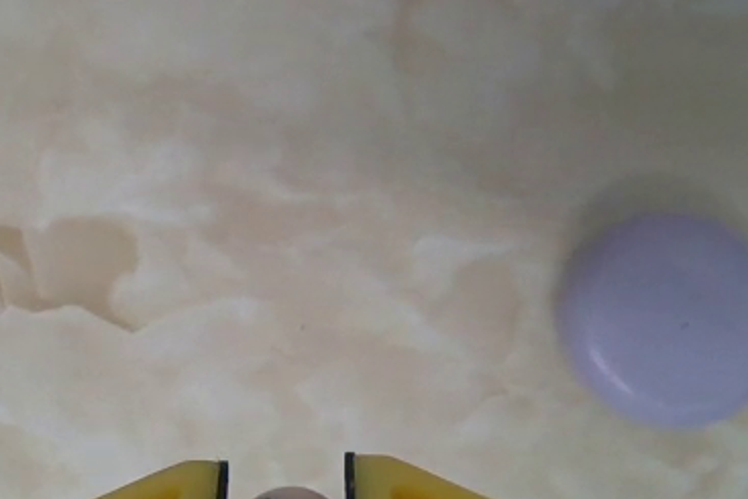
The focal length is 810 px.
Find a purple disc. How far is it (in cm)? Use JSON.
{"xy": [669, 318], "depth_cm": 17.9}
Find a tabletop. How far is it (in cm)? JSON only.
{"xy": [241, 9], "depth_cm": 20.8}
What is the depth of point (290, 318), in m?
0.203
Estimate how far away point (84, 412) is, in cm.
20.4
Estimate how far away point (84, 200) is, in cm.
20.8
